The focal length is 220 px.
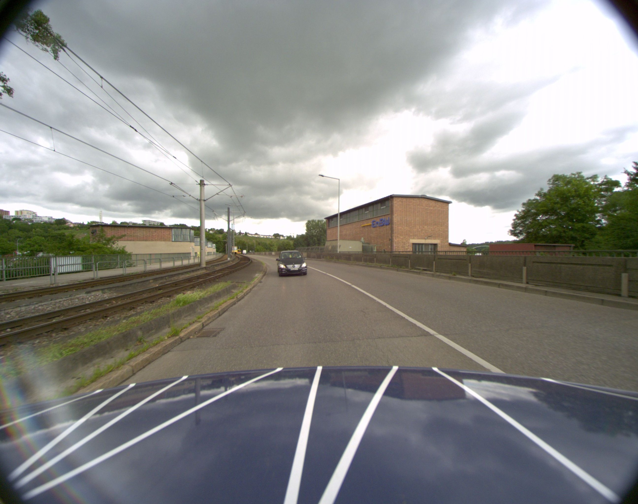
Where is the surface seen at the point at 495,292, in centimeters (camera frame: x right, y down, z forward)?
(588, 128, 750)

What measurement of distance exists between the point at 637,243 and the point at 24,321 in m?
25.4

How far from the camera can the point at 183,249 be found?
38.0 m

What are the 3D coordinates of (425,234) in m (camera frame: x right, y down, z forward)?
(15.41, -2.97, 32.73)

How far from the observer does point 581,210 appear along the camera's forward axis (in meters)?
31.0

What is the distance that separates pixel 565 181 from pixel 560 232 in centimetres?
1058

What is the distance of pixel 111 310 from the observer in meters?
6.51

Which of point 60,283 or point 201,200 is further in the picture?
point 201,200

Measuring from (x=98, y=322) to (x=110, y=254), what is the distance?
19396 mm

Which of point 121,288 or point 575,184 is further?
point 575,184

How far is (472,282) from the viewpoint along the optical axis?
8878mm

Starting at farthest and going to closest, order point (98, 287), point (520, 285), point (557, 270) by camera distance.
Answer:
point (98, 287) → point (520, 285) → point (557, 270)

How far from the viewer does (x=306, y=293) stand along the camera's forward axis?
8.87m

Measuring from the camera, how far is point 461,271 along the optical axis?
9.65 m

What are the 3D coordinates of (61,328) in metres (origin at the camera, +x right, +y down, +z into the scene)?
(-5.86, 1.67, 5.07)

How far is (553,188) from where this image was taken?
40118 mm

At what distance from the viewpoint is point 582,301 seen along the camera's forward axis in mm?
5519

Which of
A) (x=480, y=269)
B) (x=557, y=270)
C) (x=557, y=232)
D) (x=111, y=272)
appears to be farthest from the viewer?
(x=557, y=232)

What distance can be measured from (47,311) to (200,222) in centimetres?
1192

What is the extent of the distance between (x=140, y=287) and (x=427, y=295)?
39.5 feet

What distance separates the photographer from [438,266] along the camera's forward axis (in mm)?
11138

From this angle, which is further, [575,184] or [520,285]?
[575,184]

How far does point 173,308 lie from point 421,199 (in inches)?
1324
